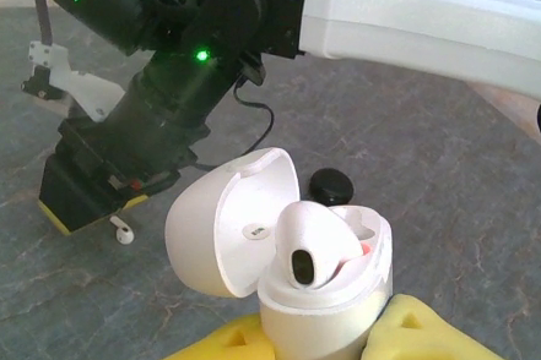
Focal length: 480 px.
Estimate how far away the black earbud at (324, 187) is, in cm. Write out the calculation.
Actual size ≈ 5.1 cm
Opposite edges: (308, 187), (353, 187)
Apparent size = 353 - 308 = 45 px
Distance from the camera = focal length · actual size / apparent size = 480 · 5.1 / 45 = 54.4 cm
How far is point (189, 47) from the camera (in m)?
0.307
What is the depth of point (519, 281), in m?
0.538
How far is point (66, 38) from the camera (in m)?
0.589
